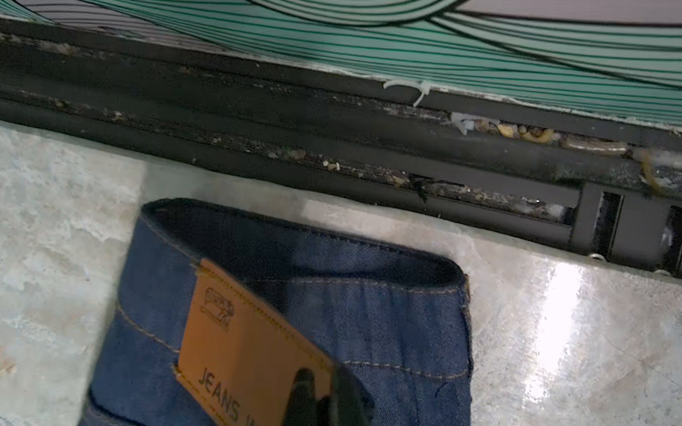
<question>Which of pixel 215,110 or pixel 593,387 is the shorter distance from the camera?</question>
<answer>pixel 593,387</answer>
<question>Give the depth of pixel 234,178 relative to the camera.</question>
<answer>20.3 cm</answer>
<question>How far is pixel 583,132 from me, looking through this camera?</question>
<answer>21.0 cm</answer>
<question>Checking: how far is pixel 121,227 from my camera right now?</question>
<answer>21.4 cm</answer>
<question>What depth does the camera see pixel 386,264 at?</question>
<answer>19.2 cm</answer>
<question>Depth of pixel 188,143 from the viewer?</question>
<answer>21.9 cm</answer>
